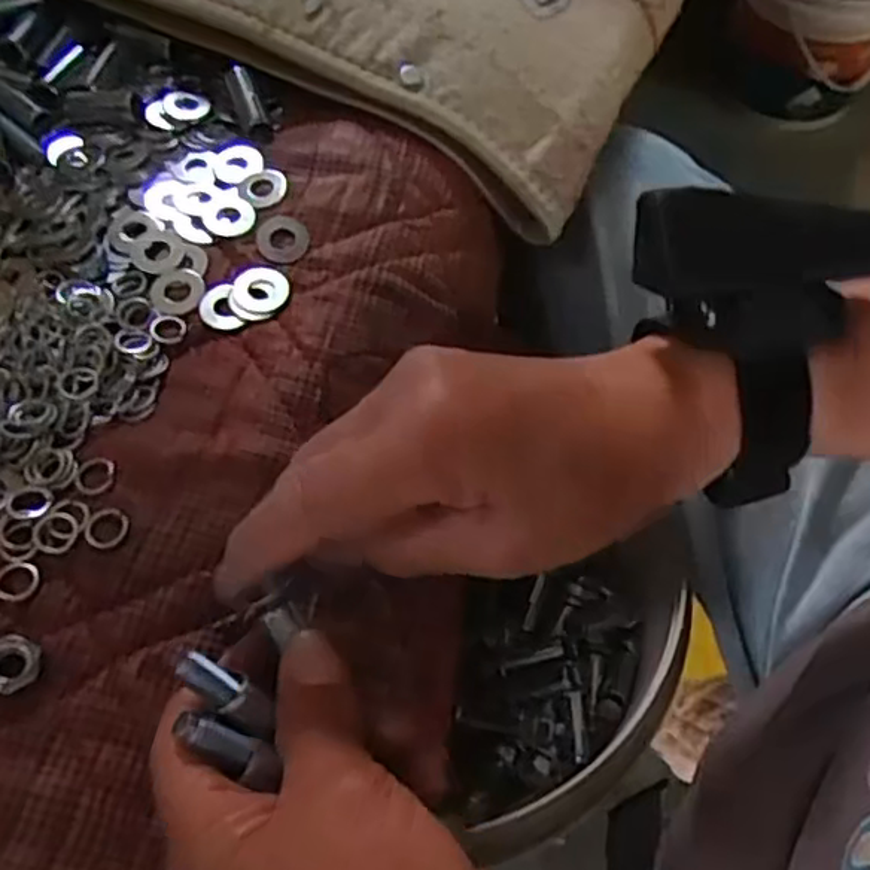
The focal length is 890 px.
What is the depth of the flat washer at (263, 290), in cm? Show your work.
Edges: (230, 294), (290, 293)
Actual size: about 2.3 cm
Size in the image = sqrt((290 - 230)^2 + (294 - 293)^2) = 60 px
Distance = focal length * actual size / size in the image = 890 * 2.3 / 60 = 34.1 cm
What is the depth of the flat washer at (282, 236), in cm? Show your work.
Edges: (255, 239), (310, 239)
Actual size: about 2.2 cm
Size in the image = 310 - 255 = 55 px
Distance = focal length * actual size / size in the image = 890 * 2.2 / 55 = 35.6 cm
